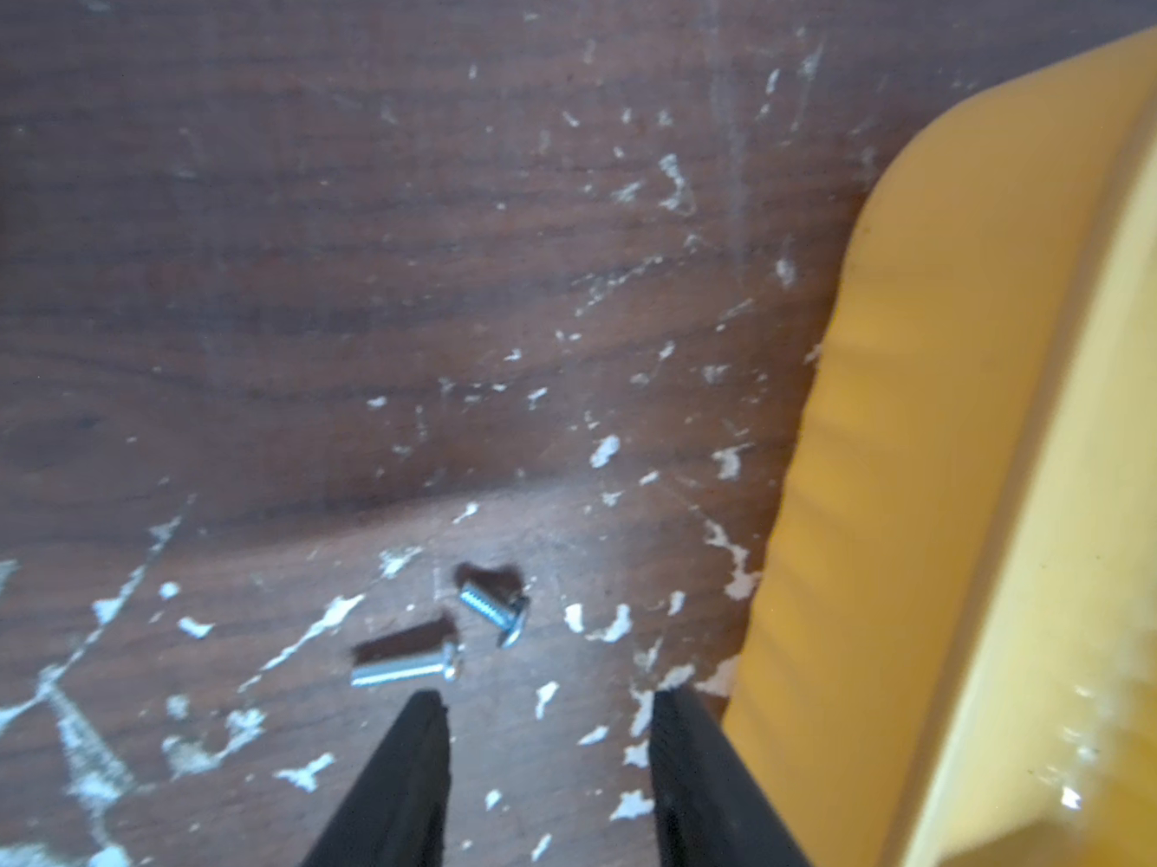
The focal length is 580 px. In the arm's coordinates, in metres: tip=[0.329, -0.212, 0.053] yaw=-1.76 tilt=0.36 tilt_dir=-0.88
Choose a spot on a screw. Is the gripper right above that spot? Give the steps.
Screw: at (441, 662)
Spot straight below the gripper: (505, 599)
Gap right in the picture ≈ -0.015 m
Gap up in the picture ≈ -0.014 m
Picture right, in the arm's axes = (cos(yaw), sin(yaw)) = (cos(-1.76), sin(-1.76)) = (-0.188, -0.982)
Picture up, in the arm's axes = (-sin(yaw), cos(yaw)) = (0.982, -0.188)
Move = gap right × picture right + gap up × picture up = -0.015 × (-0.188, -0.982) + (-0.014) × (0.982, -0.188) = (-0.011, 0.017) m
Goal = tip + move = (0.329, -0.212) + (-0.011, 0.017) = (0.318, -0.195) m
Distance to move = √((-0.011)² + 0.017²) = 0.02025 m
Lined up (within 0.02 m)? 0.02025 ≥ 0.02, so no
